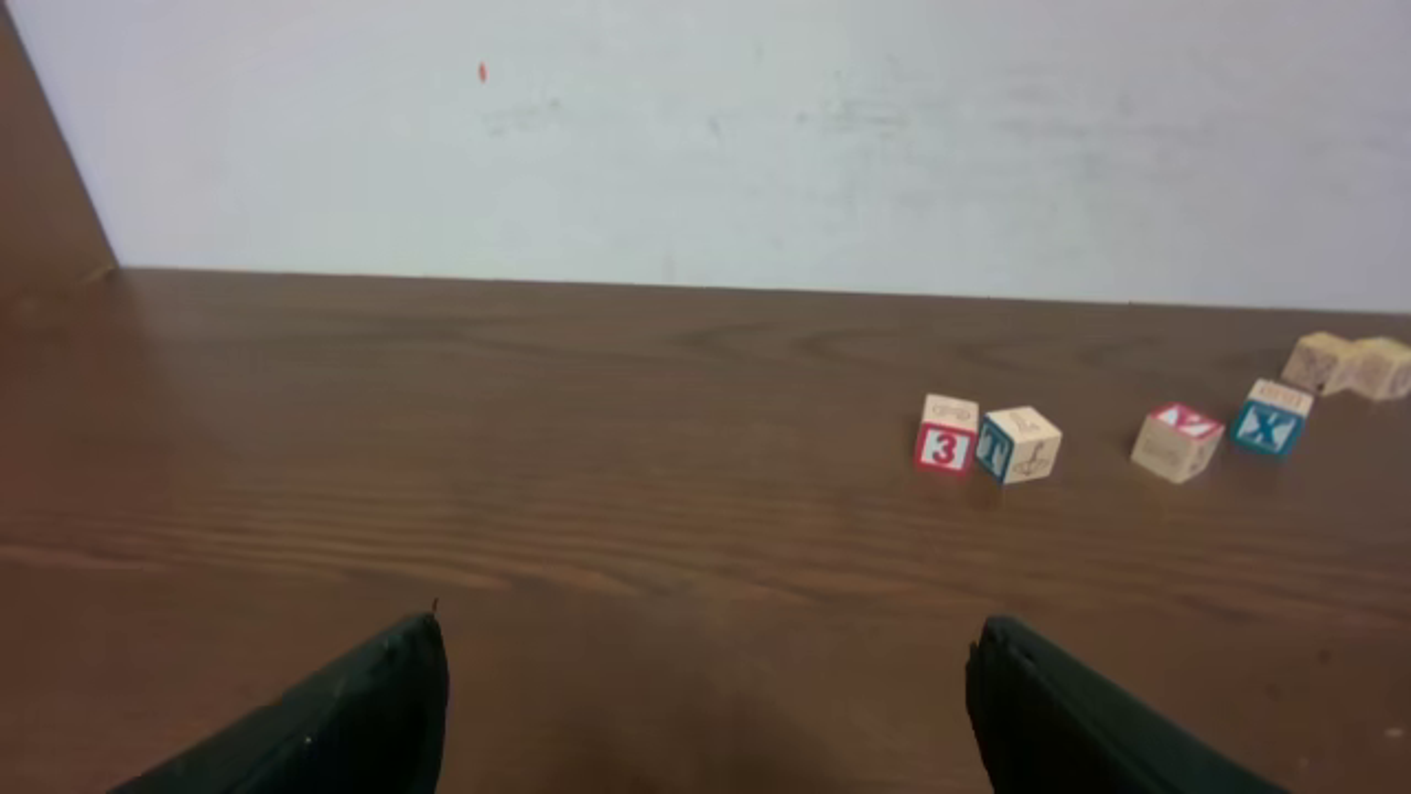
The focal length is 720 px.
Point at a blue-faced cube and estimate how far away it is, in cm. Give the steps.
Location: (1266, 428)
Opposite edges: (1258, 450), (1283, 386)
Span in pixels = √((1283 − 1258)² + (450 − 386)²) = 69 px
Physical span ≈ 3.9 cm
Distance from the camera = focal length × physical span ÷ span in pixels = 720 × 3.9 ÷ 69 = 40.7 cm
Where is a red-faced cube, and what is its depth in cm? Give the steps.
Location: (949, 415)
Opposite edges: (941, 468), (954, 399)
Span in pixels = √((954 − 941)² + (468 − 399)²) = 70 px
Physical span ≈ 3.9 cm
Distance from the camera = focal length × physical span ÷ span in pixels = 720 × 3.9 ÷ 70 = 40.1 cm
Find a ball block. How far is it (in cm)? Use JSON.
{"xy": [1319, 367], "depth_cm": 47.2}
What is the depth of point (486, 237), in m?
0.593
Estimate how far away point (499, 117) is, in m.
0.544
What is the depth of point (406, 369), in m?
0.483
